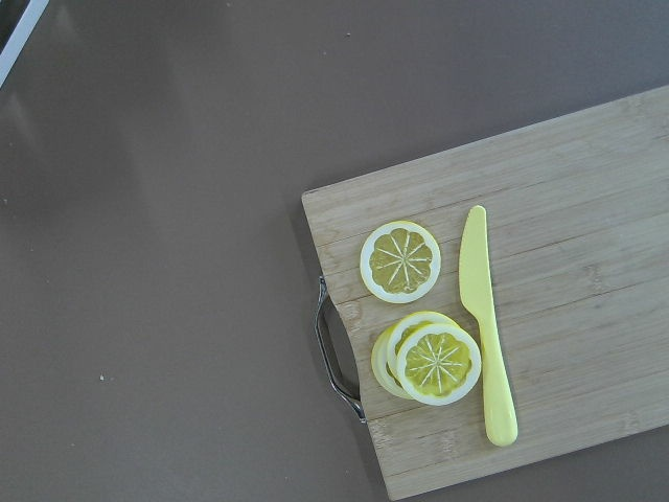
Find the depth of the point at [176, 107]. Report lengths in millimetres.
Approximately 360 mm.

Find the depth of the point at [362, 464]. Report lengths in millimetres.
Approximately 372 mm.

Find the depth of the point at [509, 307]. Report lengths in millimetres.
Approximately 348 mm.

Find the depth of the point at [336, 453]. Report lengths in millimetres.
Approximately 372 mm.

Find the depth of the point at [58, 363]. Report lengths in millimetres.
Approximately 372 mm.

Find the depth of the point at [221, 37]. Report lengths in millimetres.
Approximately 357 mm.

